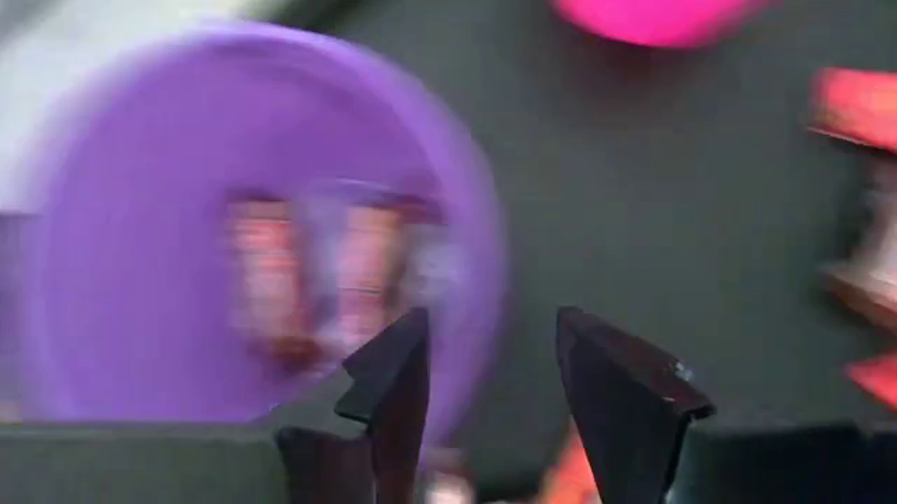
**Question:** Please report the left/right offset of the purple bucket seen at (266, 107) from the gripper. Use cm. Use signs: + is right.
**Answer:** -8.2

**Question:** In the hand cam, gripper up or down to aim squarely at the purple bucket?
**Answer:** up

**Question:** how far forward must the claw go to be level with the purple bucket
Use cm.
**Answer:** 8.8

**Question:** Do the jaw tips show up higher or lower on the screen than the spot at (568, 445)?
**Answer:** higher

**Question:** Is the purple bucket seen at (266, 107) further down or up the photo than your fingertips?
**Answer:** up

